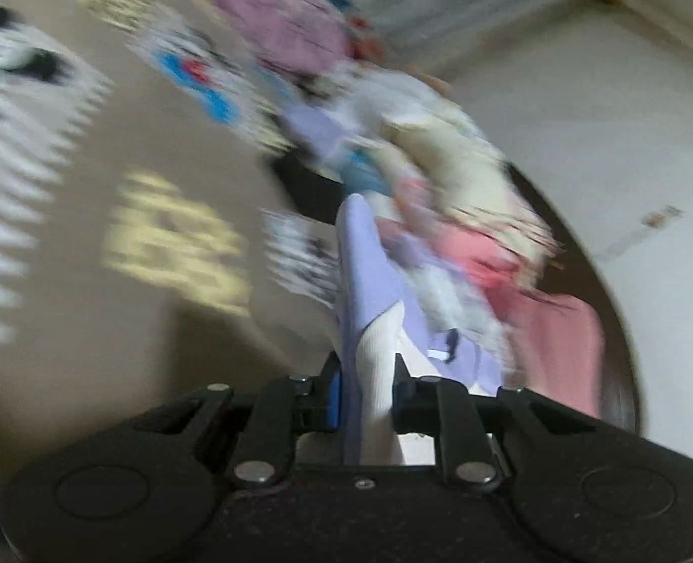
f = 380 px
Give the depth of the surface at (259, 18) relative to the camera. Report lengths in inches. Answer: 40.7 in.
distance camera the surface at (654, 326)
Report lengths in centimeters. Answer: 92.9 cm.
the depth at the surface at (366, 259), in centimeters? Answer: 17.2 cm.
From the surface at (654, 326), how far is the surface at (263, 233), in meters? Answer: 1.238 m.
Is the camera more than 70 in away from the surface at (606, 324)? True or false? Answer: False.
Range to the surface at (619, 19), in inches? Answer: 50.2 in.
